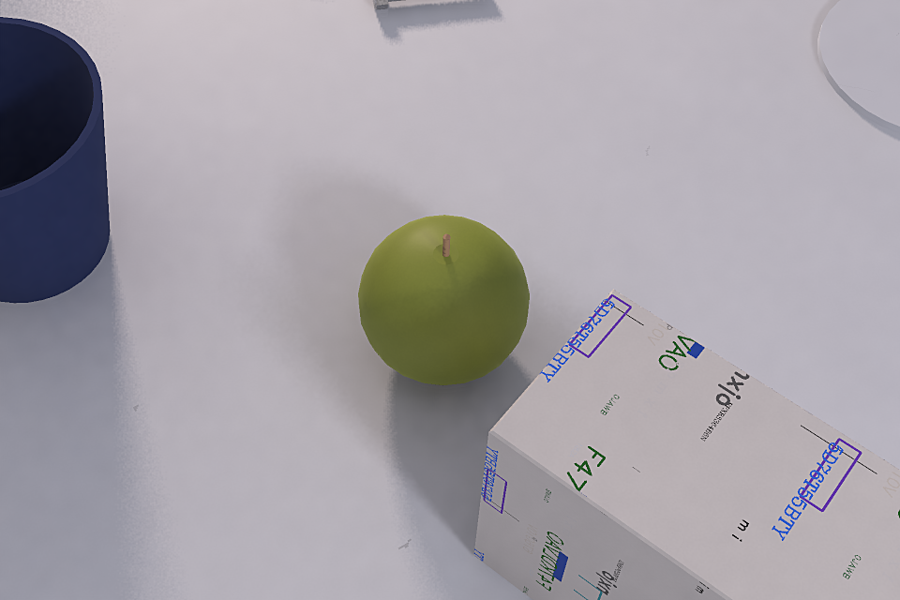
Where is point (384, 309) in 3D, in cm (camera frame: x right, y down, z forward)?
(-2.3, 0.3, 42.1)

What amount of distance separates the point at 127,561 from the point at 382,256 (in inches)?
5.47

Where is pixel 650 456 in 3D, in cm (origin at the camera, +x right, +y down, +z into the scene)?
(5.7, 4.4, 33.7)

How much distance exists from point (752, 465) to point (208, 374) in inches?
8.49

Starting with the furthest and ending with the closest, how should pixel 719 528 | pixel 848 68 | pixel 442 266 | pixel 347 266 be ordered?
1. pixel 848 68
2. pixel 347 266
3. pixel 442 266
4. pixel 719 528

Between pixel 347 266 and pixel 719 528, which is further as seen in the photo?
pixel 347 266

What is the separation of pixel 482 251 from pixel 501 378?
0.06 meters

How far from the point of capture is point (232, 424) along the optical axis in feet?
1.46

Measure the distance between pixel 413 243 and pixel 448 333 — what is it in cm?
3.5

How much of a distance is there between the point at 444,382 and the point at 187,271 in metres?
0.12

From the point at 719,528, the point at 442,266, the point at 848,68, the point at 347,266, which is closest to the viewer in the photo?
the point at 719,528

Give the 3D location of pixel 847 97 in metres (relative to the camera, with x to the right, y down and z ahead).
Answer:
(0.181, -0.093, 0.544)

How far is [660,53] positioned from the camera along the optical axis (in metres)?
0.56

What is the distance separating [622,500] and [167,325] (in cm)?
21.6

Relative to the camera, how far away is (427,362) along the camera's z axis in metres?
0.42

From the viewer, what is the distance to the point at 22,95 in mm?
472

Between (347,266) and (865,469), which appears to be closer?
(865,469)

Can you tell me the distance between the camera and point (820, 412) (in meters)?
0.46

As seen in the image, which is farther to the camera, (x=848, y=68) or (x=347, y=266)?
(x=848, y=68)

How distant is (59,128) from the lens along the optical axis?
1.575ft

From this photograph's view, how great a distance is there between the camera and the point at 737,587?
0.32m

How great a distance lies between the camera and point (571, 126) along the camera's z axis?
53.3 cm

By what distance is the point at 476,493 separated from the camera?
43.3 cm
